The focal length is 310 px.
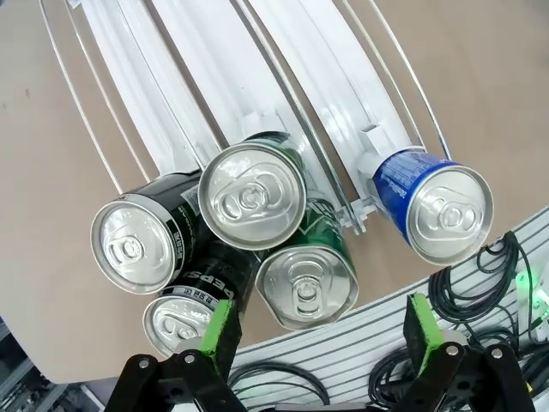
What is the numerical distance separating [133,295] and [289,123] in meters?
0.268

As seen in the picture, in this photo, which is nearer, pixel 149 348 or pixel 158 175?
pixel 158 175

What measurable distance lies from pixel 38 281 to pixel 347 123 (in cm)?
46.4

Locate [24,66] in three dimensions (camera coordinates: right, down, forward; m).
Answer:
(-0.322, -0.184, 0.274)

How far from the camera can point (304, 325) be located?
0.520 ft

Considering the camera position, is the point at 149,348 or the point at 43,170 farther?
the point at 149,348

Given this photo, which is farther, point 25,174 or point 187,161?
point 25,174

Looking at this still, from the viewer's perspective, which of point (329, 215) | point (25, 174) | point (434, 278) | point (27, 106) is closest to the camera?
point (329, 215)

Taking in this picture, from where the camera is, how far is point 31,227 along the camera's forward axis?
0.334m

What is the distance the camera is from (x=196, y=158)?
275 millimetres

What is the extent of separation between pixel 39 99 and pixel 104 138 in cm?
12.0

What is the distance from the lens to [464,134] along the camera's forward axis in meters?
0.255

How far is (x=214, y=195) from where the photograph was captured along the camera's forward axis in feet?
0.476

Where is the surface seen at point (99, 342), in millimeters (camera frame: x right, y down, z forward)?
(-255, 193, 375)

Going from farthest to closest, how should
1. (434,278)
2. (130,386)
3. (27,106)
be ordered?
(434,278)
(27,106)
(130,386)

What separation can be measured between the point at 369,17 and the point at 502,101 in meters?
0.158

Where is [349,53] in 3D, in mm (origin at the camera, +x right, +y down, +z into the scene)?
(65, -134, 239)

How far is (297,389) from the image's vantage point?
0.531m

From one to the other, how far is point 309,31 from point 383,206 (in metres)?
0.166

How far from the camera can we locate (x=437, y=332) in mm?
100

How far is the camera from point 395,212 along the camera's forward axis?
151 millimetres

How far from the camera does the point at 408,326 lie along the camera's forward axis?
123 mm

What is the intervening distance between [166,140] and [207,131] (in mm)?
41
